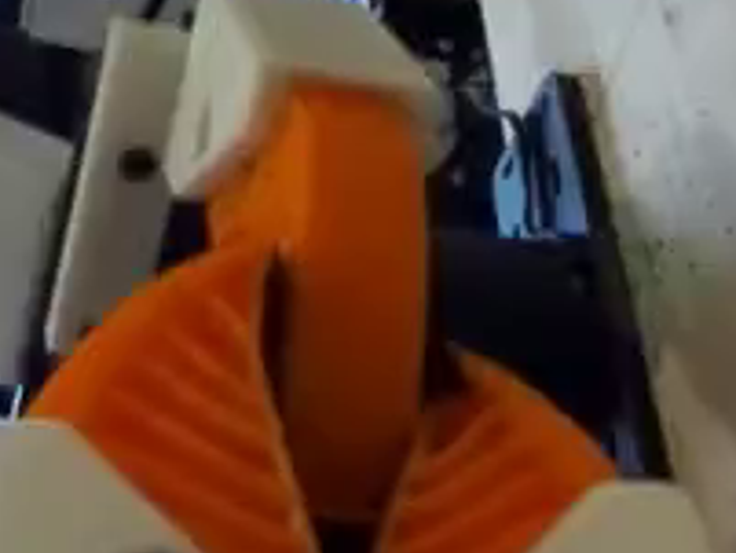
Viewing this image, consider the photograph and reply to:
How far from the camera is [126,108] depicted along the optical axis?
260 mm

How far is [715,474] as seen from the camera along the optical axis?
1.276ft

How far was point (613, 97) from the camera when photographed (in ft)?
1.575

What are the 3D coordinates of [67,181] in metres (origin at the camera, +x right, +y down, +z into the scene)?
(-0.064, -0.020, 0.282)

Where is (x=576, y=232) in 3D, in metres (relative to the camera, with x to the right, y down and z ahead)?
(0.074, -0.016, 0.479)

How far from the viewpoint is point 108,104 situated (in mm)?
261

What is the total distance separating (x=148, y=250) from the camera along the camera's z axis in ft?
0.881

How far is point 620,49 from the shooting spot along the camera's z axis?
480 mm

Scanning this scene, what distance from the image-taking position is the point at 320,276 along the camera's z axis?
18.5 cm

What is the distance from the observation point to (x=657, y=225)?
43.9cm

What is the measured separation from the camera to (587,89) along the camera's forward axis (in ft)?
1.647
